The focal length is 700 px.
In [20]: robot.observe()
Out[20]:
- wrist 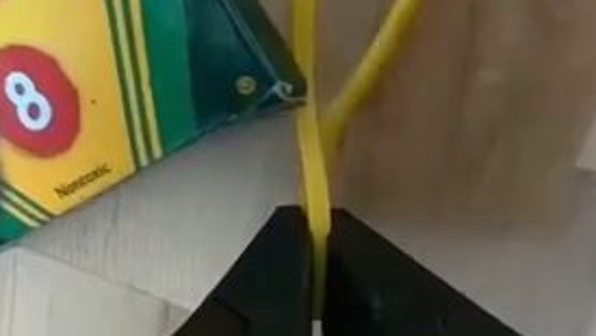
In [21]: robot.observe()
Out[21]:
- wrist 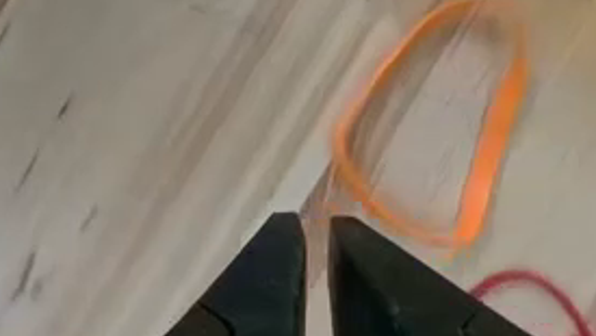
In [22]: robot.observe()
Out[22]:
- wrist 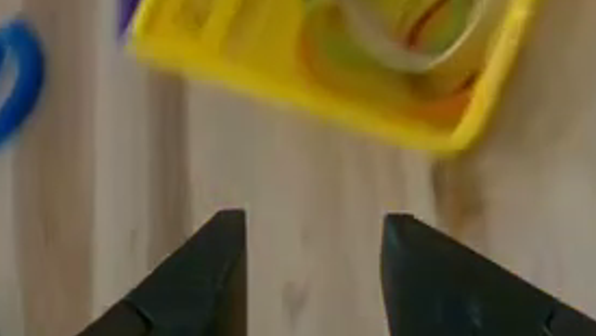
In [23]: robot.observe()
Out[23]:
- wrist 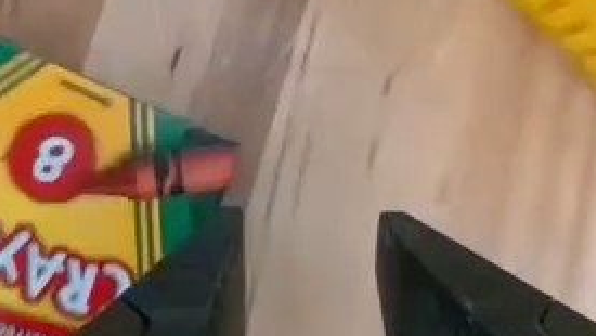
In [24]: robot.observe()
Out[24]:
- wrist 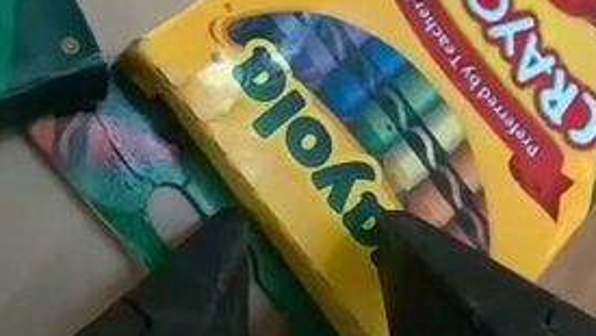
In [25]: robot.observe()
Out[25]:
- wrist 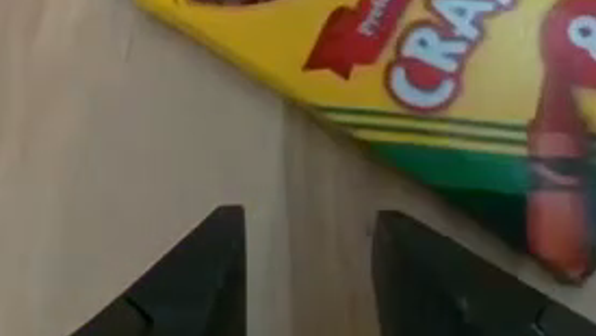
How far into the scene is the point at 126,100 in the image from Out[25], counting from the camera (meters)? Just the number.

0.144

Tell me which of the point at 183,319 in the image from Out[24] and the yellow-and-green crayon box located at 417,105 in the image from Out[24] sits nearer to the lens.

point at 183,319 in the image from Out[24]

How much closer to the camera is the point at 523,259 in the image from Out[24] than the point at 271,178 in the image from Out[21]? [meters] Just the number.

0.069

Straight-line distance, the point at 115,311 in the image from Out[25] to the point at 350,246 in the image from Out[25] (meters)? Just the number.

0.065

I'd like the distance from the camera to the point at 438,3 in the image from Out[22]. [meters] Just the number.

0.237

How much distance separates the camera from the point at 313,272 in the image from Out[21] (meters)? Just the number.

0.189

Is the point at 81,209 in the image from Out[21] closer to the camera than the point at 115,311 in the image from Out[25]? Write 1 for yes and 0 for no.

0

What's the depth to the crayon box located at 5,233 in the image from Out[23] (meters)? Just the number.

0.133

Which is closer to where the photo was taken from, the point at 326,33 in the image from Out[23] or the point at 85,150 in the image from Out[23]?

point at 85,150 in the image from Out[23]

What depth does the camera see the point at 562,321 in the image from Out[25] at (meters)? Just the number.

0.072

